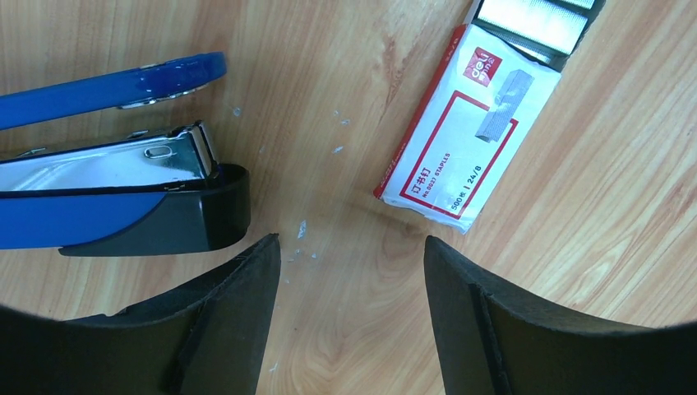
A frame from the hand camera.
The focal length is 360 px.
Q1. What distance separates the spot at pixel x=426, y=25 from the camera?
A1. 12.4 centimeters or so.

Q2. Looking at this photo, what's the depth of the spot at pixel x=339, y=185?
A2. I'd estimate 14.5 centimeters.

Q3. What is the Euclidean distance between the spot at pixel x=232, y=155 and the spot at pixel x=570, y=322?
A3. About 12.1 centimeters apart.

